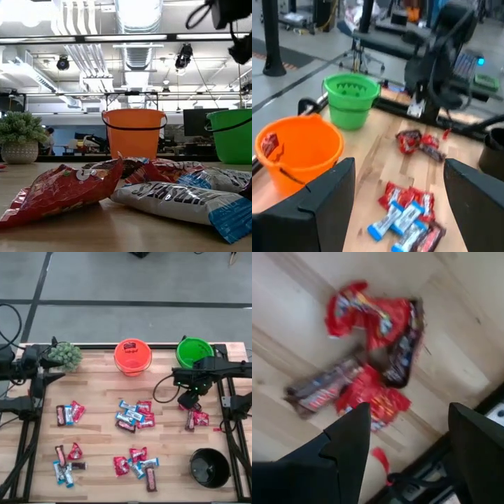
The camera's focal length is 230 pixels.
* **the dark bar at [319, 390] left or right of hand:** left
* **the dark bar at [319, 390] observed depth:** 22 cm
